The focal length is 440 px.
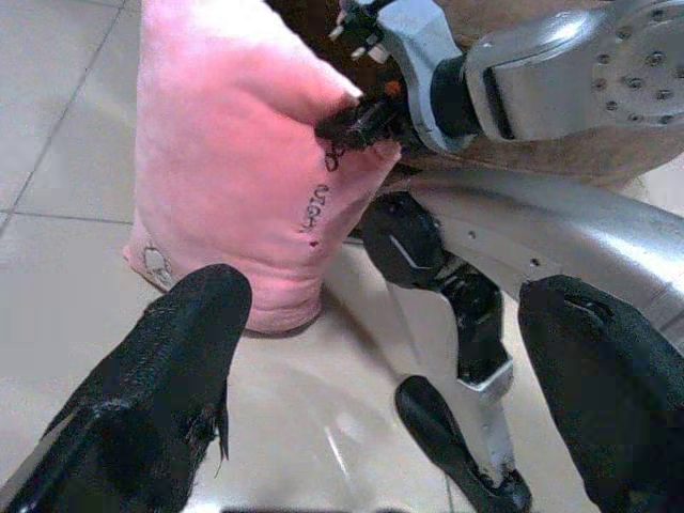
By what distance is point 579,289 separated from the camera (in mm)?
84

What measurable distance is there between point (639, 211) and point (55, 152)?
2.524 ft

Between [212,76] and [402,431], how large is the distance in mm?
493

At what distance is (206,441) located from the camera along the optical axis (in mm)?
80

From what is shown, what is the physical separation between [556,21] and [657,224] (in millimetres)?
122

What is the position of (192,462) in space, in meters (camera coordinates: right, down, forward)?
(-0.027, 0.036, 0.076)

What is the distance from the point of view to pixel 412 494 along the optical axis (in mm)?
552

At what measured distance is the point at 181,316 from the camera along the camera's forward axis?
0.236 ft

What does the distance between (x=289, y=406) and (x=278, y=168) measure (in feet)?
1.08

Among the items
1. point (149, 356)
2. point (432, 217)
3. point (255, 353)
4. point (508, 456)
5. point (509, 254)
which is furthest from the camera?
point (255, 353)

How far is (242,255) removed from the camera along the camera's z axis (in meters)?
0.46

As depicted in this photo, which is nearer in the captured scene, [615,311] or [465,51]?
[615,311]

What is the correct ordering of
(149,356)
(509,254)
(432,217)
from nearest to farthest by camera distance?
1. (149,356)
2. (509,254)
3. (432,217)

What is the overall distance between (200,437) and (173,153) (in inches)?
15.08

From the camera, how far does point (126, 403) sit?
0.189 ft

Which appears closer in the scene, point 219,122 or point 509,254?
point 509,254

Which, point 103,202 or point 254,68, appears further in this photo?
point 103,202

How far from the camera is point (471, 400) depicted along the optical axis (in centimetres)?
44.1

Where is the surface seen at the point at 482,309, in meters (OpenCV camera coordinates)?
(0.118, 0.047, 0.387)

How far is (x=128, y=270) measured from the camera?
1.940ft

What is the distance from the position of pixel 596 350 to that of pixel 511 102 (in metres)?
0.19

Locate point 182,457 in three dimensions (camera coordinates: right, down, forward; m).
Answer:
(-0.027, 0.033, 0.071)

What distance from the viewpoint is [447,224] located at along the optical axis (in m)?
0.33
